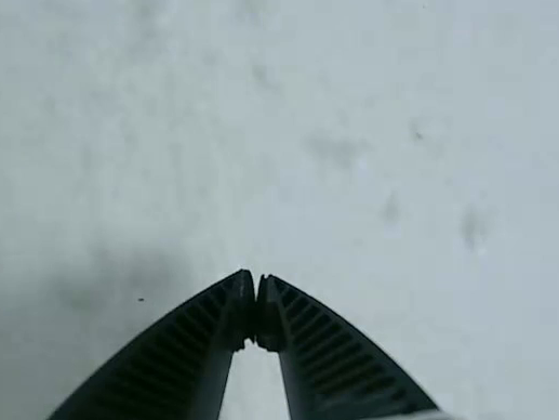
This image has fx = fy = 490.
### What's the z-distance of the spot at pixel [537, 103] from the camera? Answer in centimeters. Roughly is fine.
18

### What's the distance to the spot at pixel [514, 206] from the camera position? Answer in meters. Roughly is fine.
0.17

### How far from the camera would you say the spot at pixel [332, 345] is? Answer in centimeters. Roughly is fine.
10

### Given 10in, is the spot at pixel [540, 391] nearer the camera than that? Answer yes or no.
Yes

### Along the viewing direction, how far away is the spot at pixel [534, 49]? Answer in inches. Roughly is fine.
7

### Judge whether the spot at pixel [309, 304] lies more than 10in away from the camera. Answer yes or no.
No

